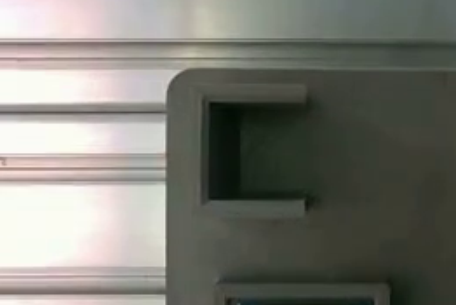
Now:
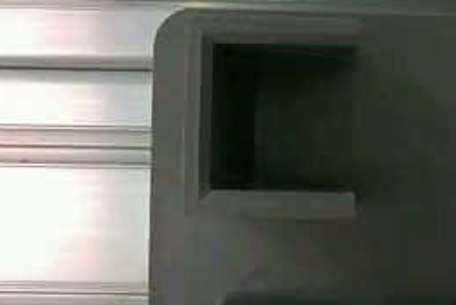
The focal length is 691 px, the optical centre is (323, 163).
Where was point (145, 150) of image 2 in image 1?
[162, 170]
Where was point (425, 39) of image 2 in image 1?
[362, 86]
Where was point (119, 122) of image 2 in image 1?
[143, 151]
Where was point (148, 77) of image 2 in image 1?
[163, 117]
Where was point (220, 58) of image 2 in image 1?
[213, 108]
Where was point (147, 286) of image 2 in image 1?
[164, 270]
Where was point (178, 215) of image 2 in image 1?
[186, 217]
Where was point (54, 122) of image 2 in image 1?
[93, 151]
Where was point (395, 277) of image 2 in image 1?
[344, 260]
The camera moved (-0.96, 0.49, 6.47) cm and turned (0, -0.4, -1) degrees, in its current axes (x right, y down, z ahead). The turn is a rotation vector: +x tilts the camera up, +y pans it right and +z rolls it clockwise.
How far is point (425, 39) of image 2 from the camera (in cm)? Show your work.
Match in image 1: (362, 86)
Lens distortion: small
Corrected for the turn = (362, 86) rotated by (0, 0.4, 1) degrees = (368, 87)
Shift in x = 368 − 425 = -57 px
Pixels from centre = 368 − 323 = 45 px
Depth = (focal length × move right − pixels from centre × move ahead) ÷ shift = (691 × (-0.96) − 45 × 6.47) ÷ (-57) = (-663.36 − 291.15) ÷ (-57) = -954.51 ÷ (-57) = 16.7 cm
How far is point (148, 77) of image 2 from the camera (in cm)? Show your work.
Match in image 1: (163, 117)
Lens distortion: small
Corrected for the turn = (163, 117) rotated by (0, 0.4, 1) degrees = (169, 114)
Shift in y = 114 − 77 = 37 px
Pixels from centre = 114 − 163 = -49 px
Depth = (focal length × move down − pixels from centre × move ahead) ÷ shift = (691 × 0.49 − (-49) × 6.47) ÷ 37 = (338.59 − (-317.03)) ÷ 37 = 655.62 ÷ 37 = 17.7 cm
